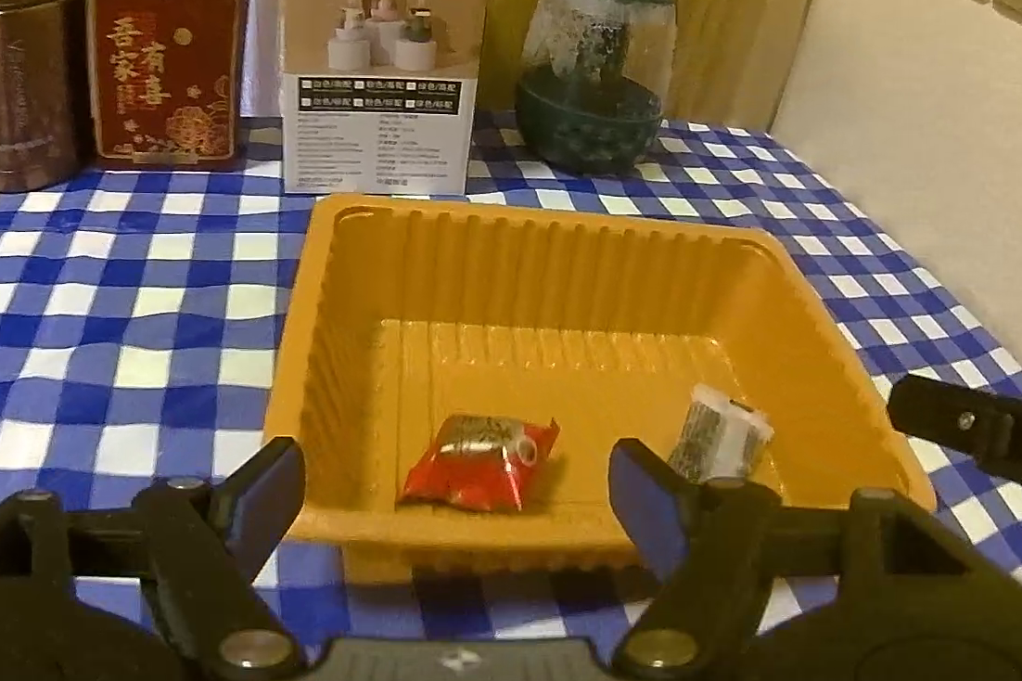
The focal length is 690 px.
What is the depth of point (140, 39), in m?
0.420
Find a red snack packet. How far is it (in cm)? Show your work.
Position in the image: (483, 461)
Edges: (421, 457), (542, 470)
Apparent size = sqrt((542 - 421)^2 + (470 - 457)^2) = 122 px
Real size: about 5.1 cm
Depth = focal length * real size / apparent size = 690 * 5.1 / 122 = 28.8 cm
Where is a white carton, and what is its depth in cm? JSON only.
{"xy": [383, 53], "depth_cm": 43.6}
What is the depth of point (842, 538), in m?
0.079
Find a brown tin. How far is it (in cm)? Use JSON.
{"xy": [12, 57], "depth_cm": 38.2}
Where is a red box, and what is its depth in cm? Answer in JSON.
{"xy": [165, 62], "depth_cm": 43.5}
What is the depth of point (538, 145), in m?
0.557
